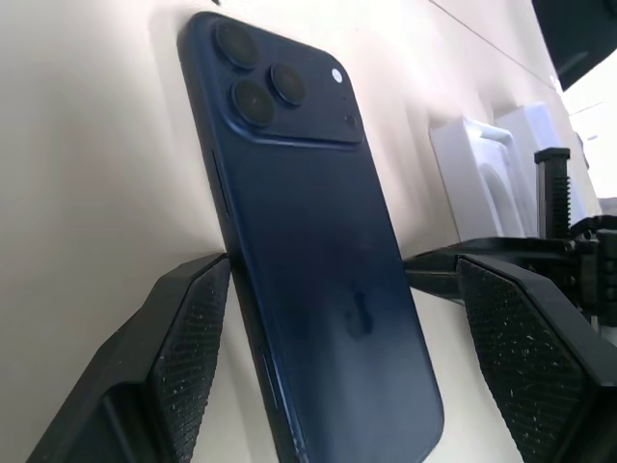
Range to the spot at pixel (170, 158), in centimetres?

10.5 centimetres or so.

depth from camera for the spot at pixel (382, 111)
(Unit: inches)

The spot at pixel (382, 111) sits about 7.7 inches away.

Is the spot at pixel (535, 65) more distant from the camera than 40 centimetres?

Yes

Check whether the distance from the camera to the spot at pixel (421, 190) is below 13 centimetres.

No

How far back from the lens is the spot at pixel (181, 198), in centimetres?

Depth: 10.3 centimetres.

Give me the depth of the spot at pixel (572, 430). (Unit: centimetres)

It's about 5.9 centimetres away.

